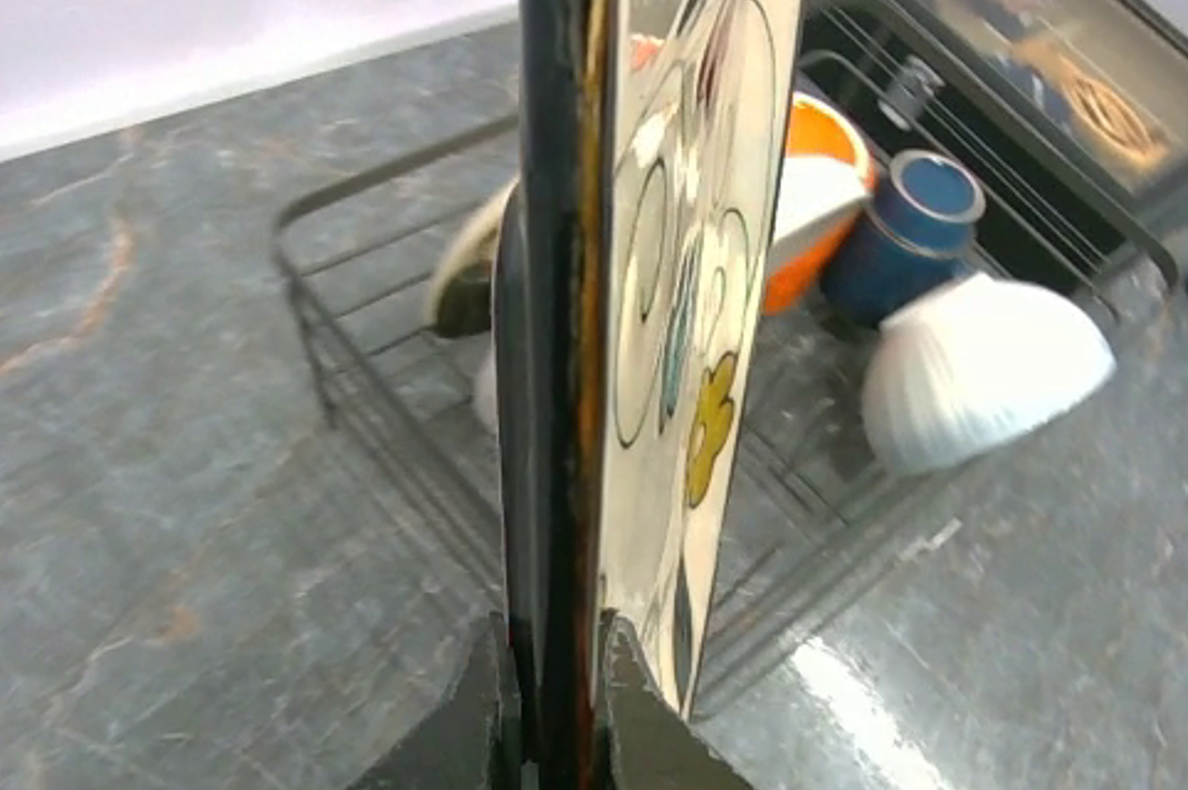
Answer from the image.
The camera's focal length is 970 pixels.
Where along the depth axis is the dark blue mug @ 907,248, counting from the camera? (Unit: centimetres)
49.9
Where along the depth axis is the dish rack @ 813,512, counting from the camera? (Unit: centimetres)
50.8
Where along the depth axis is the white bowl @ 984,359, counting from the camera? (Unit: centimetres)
43.0
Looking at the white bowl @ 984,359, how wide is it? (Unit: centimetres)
10.8
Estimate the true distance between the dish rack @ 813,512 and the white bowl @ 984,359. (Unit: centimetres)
11.8
